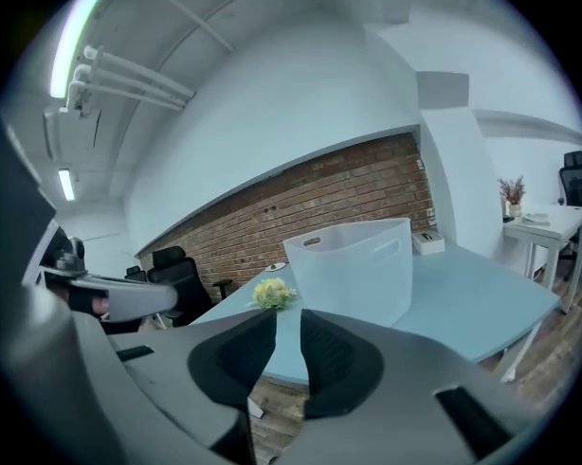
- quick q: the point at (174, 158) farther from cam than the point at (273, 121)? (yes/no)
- yes
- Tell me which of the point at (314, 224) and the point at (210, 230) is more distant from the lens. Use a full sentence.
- Between the point at (314, 224) and the point at (210, 230), the more distant from the lens is the point at (210, 230).
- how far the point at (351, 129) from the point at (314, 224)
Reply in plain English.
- Straight-line distance, the point at (351, 129) to the point at (314, 224): 24.5 inches.
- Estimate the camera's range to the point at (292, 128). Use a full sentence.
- The camera is separated from the point at (292, 128) by 30.2 inches.
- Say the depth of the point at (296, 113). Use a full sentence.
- The point at (296, 113) sits 29.2 inches from the camera.
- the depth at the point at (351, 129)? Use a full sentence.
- In this image, the depth of the point at (351, 129) is roughly 25.8 inches.
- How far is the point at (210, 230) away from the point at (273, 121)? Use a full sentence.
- The direct distance between the point at (210, 230) and the point at (273, 121) works out to 44.1 inches.
